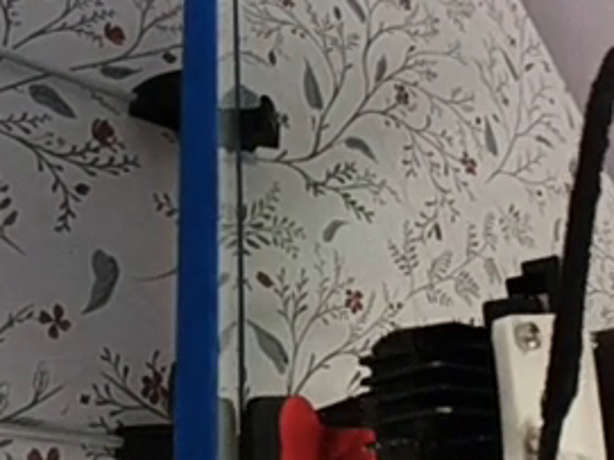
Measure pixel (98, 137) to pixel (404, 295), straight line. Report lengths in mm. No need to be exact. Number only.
201
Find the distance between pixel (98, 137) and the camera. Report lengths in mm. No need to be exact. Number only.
317
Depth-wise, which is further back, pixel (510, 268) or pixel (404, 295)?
pixel (510, 268)
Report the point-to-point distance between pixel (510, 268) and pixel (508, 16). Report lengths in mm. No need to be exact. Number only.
272
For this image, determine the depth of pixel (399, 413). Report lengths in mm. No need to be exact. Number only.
171
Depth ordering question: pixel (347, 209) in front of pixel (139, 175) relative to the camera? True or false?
False.
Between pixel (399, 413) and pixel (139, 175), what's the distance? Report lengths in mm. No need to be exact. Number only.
193
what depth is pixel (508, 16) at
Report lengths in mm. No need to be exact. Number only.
684
